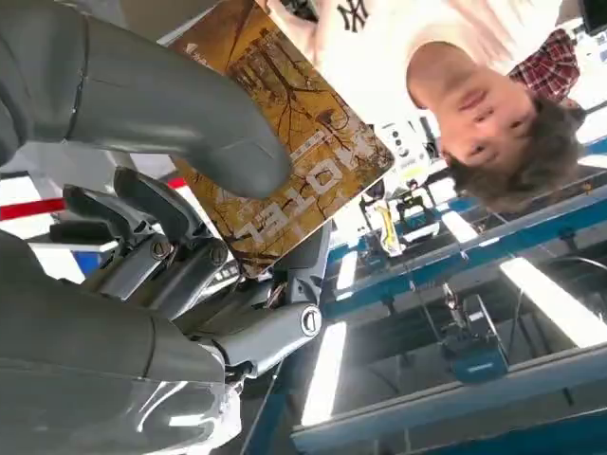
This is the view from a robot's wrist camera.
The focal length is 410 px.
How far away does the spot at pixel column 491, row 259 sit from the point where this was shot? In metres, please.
Close to 3.895 metres.
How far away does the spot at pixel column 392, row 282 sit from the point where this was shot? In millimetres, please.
Its depth is about 4188 millimetres.
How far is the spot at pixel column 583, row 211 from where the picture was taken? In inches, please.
It's roughly 142.8 inches from the lens.
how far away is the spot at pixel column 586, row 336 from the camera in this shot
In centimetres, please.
221.6 centimetres, roughly.
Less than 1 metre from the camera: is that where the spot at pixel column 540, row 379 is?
no
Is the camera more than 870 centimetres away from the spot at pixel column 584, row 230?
no
